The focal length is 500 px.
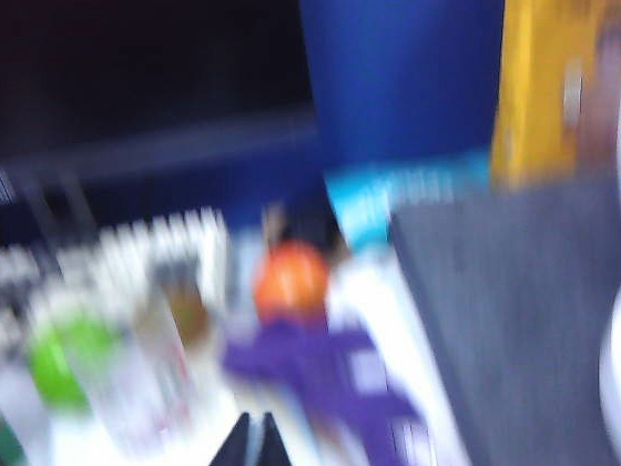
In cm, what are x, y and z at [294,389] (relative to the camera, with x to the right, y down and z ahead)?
(-1.2, 11.4, 37.0)

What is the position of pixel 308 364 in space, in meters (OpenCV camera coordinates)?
(-0.001, 0.095, 0.368)

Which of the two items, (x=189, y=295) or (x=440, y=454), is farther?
(x=189, y=295)

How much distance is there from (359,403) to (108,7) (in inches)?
14.55

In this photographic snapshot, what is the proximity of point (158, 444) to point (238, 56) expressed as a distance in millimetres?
331

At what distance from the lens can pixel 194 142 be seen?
0.482m

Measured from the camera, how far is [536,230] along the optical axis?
42.5cm

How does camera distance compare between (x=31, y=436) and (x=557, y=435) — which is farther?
(x=31, y=436)

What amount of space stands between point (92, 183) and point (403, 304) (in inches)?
16.77

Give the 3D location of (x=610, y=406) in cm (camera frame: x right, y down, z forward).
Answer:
(16.9, 9.8, 29.0)

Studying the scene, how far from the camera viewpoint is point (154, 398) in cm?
37.2

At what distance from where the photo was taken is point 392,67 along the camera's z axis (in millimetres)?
590

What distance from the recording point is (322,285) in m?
0.463

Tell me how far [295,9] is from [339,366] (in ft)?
0.995

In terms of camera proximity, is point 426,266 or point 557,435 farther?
point 426,266

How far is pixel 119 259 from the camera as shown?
58.0cm

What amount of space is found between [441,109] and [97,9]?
1.305 ft

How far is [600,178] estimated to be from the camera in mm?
472

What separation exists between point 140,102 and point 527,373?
0.382 m

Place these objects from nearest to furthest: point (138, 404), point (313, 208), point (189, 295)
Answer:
1. point (138, 404)
2. point (189, 295)
3. point (313, 208)

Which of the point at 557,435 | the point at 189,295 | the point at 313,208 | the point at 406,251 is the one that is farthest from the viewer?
the point at 313,208

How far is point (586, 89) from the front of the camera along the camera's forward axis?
473 mm

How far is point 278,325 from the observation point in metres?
0.437
